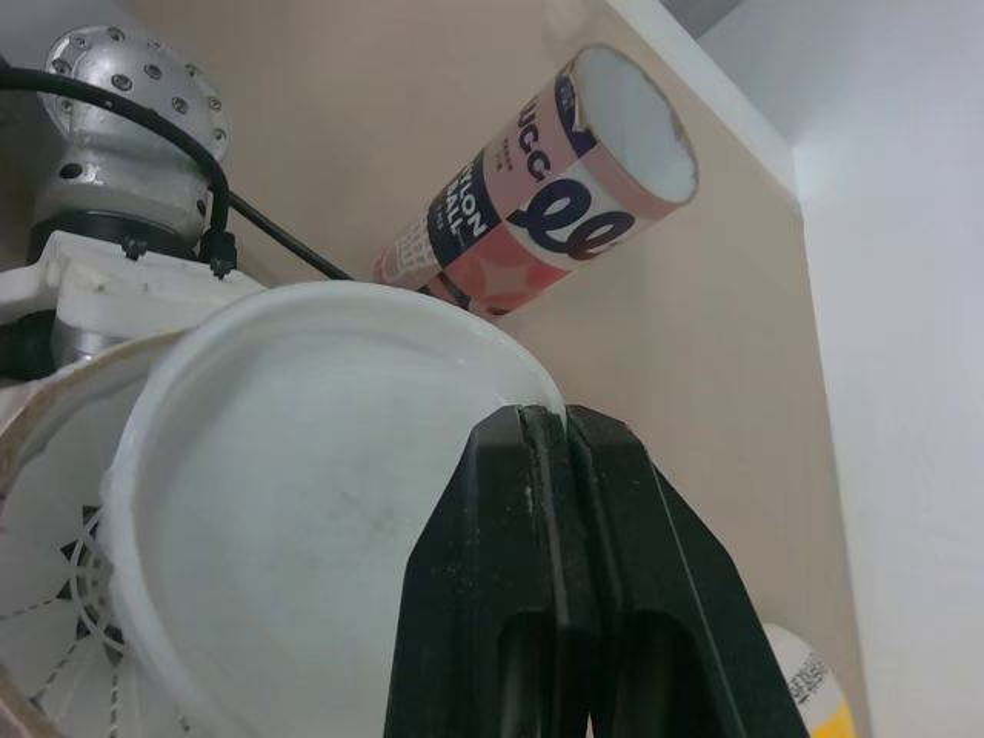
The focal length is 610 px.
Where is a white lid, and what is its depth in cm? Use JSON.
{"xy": [309, 478], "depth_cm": 9.8}
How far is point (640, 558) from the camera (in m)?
0.061
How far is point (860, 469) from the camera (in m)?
0.568
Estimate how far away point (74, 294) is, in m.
0.142
